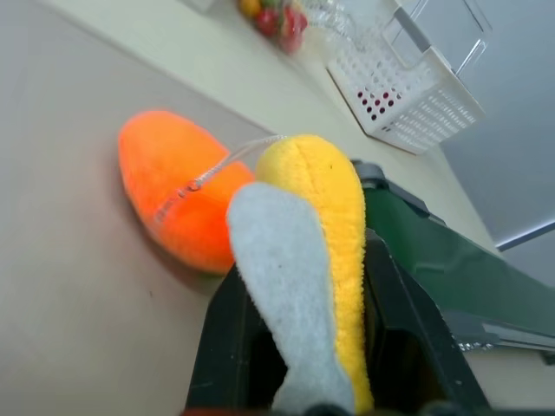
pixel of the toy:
(325, 208)
